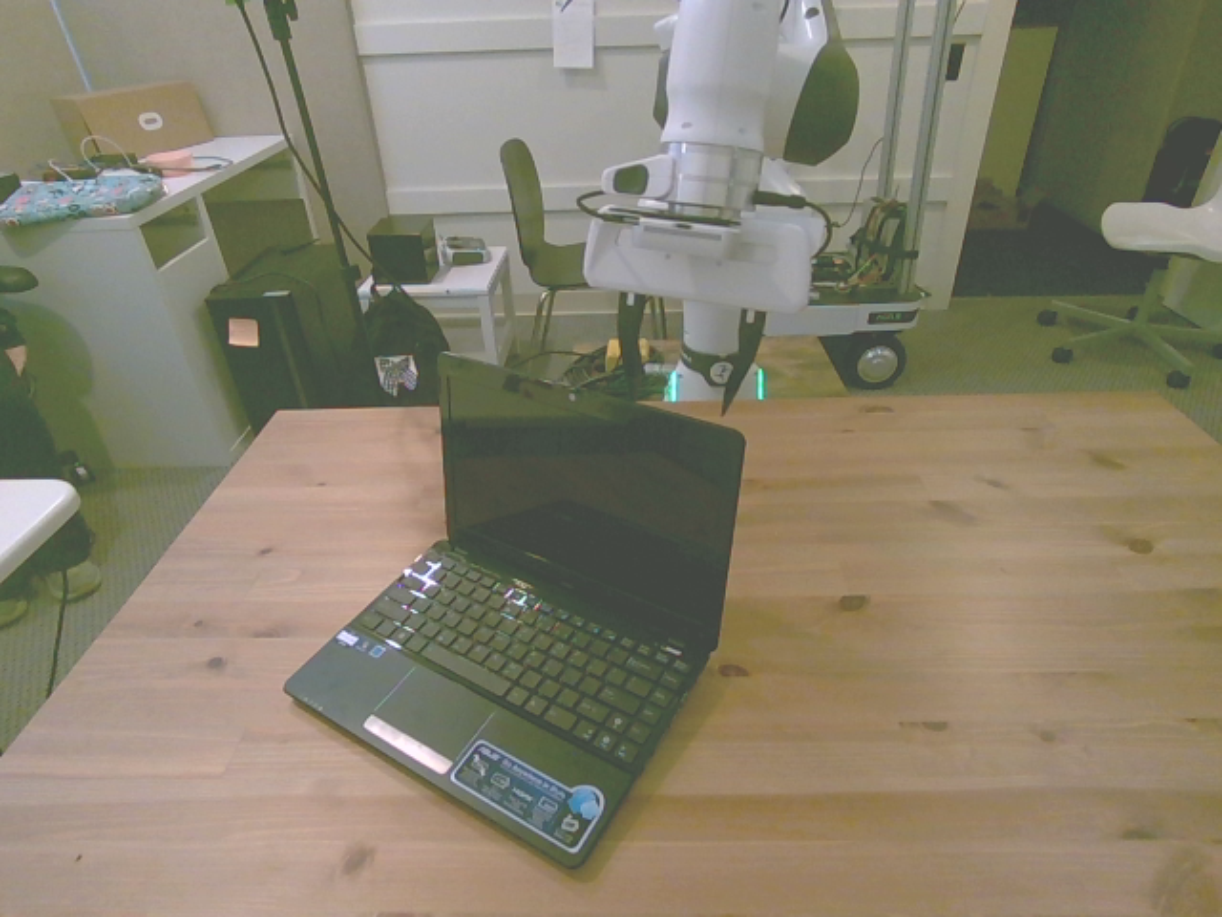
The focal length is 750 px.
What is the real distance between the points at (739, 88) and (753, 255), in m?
0.124
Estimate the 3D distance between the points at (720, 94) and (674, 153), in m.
0.054
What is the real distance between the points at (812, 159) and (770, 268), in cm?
14.0
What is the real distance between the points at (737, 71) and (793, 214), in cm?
11.6
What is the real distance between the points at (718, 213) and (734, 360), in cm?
12.3
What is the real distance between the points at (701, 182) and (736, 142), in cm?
3.9
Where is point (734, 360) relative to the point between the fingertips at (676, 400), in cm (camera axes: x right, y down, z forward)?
4.6, -3.2, -3.9
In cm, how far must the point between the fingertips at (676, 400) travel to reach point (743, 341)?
8.5
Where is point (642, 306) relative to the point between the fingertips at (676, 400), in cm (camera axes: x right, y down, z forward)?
-3.3, -8.1, -2.5
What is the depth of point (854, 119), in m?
0.658
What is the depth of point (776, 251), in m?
0.610
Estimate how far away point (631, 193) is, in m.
0.620
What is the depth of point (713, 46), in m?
0.559
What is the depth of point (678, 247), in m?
0.636
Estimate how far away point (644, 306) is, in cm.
66.7
